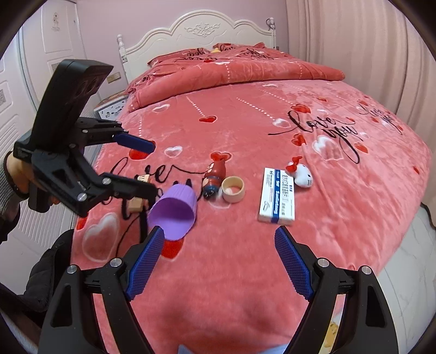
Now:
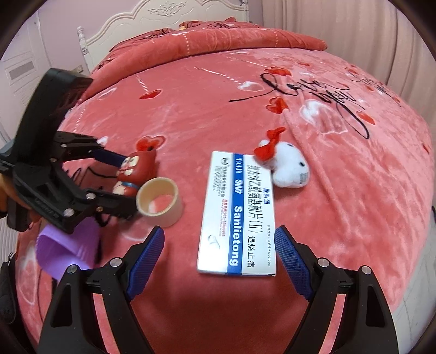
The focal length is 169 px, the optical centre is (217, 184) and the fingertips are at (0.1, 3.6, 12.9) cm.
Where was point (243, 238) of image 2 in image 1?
[280, 203]
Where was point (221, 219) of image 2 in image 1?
[270, 195]
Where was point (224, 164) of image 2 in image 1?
[271, 173]
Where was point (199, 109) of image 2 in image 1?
[248, 138]
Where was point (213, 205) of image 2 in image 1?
[266, 190]
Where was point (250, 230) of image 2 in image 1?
[283, 200]
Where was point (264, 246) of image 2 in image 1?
[288, 206]
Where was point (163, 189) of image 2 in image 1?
[236, 182]
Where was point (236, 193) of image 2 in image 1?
[276, 186]
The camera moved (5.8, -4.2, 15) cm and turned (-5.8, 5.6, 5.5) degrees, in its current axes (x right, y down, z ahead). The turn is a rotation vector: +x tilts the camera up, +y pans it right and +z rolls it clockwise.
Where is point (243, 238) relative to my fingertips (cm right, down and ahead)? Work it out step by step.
In image 1: (280, 203)
Lens distortion: small
Without the rotation = (280, 203) rotated by (5.8, -5.6, -5.5) degrees = (262, 180)
Shift in y = 180 - 238 = -58 px
Pixels from centre = 180 - 184 = -4 px
Depth = (focal length * move down - pixels from centre * move ahead) / shift = (169 * (-4.2) - (-4) * 15) / (-58) = (-709.8 - (-60)) / (-58) = -649.8 / (-58) = 11.2 cm
Right of the camera = (x - centre x) * depth / focal length = (243 - 217) * 11.2 / 169 = 1.7 cm
Down from the camera = (y - centre y) * depth / focal length = (238 - 184) * 11.2 / 169 = 3.6 cm
From the fingertips = (right, down, depth) - fingertips = (1.7, 3.6, 11.2) - (0.1, 3.6, 12.9) = (1.6, 0.0, -1.7) cm
If I closed now, would that point be between the fingertips? yes
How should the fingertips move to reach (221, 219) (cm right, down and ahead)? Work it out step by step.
In image 1: (270, 195)
Lens distortion: small
Without the rotation = (270, 195) rotated by (5.8, -5.6, -5.5) degrees = (252, 174)
Shift in y = 174 - 219 = -45 px
Pixels from centre = 174 - 184 = -10 px
Depth = (focal length * move down - pixels from centre * move ahead) / shift = (169 * (-4.2) - (-10) * 15) / (-45) = (-709.8 - (-150)) / (-45) = -559.8 / (-45) = 12.4 cm
Right of the camera = (x - centre x) * depth / focal length = (221 - 217) * 12.4 / 169 = 0.3 cm
Down from the camera = (y - centre y) * depth / focal length = (219 - 184) * 12.4 / 169 = 2.6 cm
From the fingertips = (right, down, depth) - fingertips = (0.3, 2.6, 12.4) - (0.1, 3.6, 12.9) = (0.2, -1.0, -0.5) cm
If I closed now, would that point be between the fingertips? maybe
